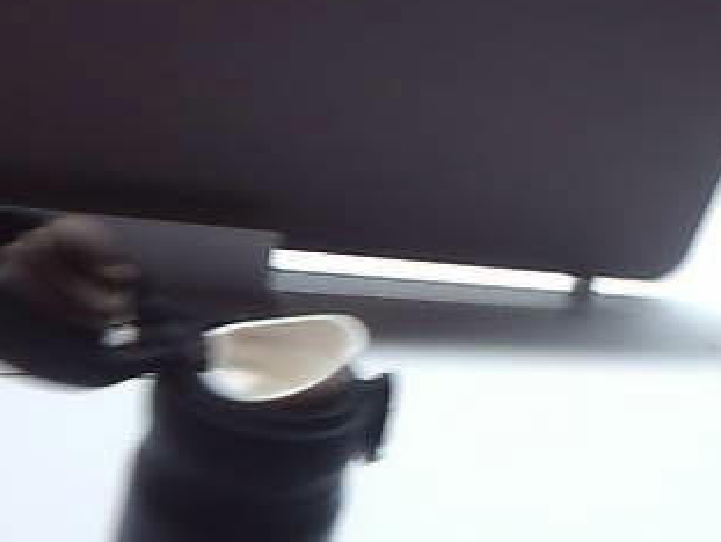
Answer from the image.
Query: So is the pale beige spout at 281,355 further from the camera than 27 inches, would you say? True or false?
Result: false
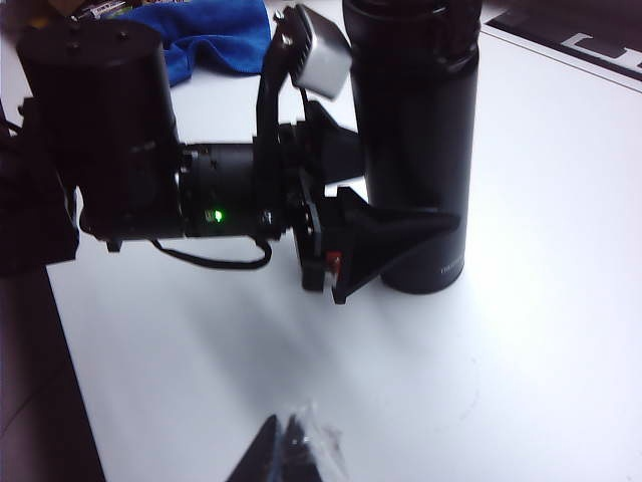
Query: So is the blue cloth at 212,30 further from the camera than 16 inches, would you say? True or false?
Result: true
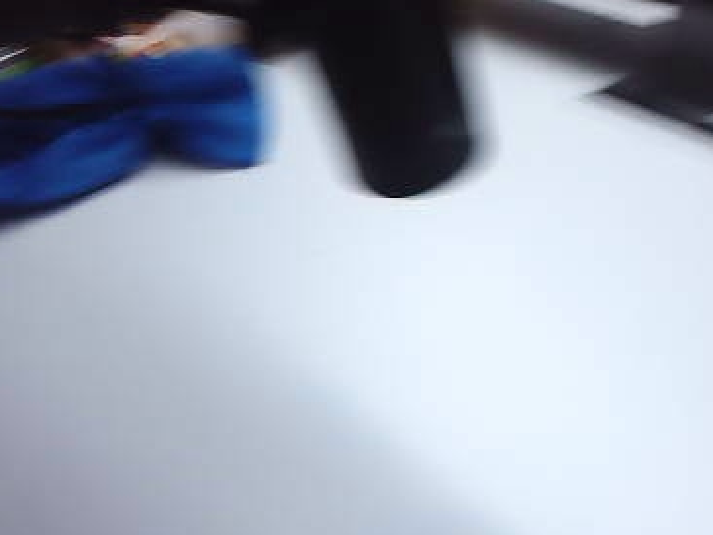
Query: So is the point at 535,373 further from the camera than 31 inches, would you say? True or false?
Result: false
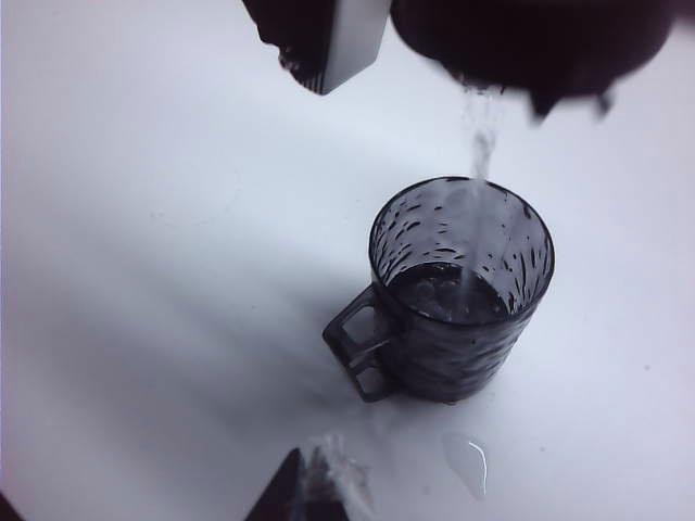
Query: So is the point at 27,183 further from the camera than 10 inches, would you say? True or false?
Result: true
